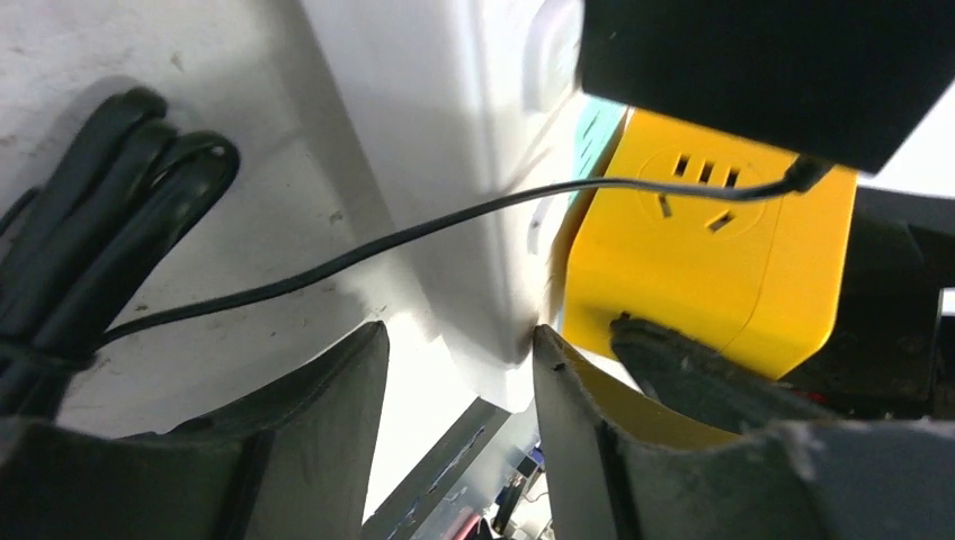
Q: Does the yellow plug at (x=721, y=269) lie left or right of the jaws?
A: Right.
